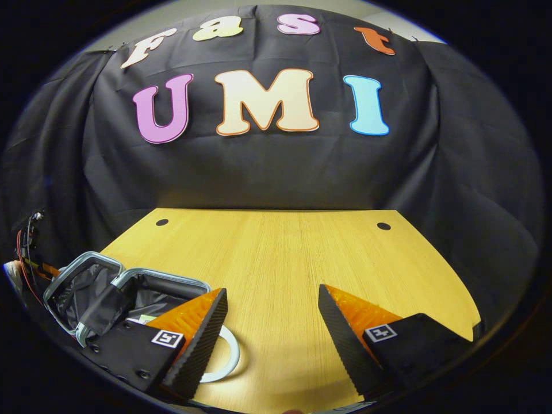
The picture puts the suitcase near (x=126, y=292) at a depth of 27.1 centimetres.
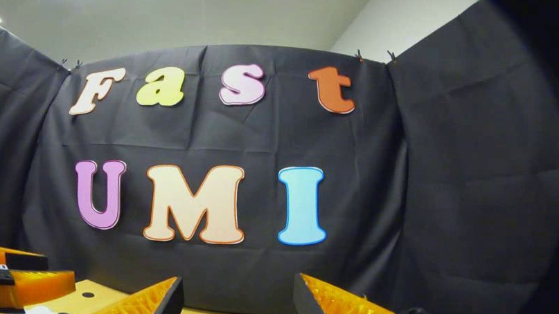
The picture puts the spot at (x=343, y=303) at a depth of 9.4 centimetres.
